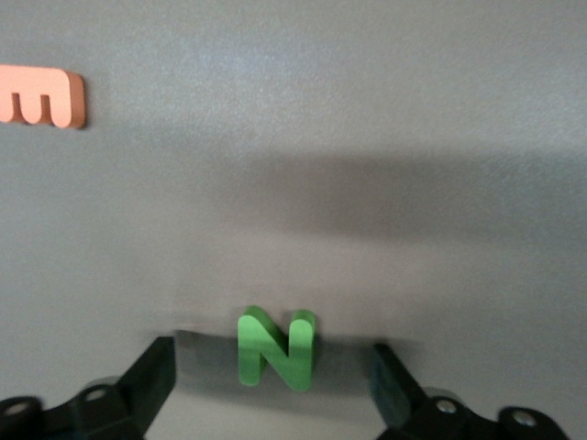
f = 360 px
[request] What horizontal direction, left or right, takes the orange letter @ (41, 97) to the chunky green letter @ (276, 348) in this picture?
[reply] Right
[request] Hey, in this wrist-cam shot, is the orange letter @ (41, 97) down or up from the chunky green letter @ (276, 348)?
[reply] Up
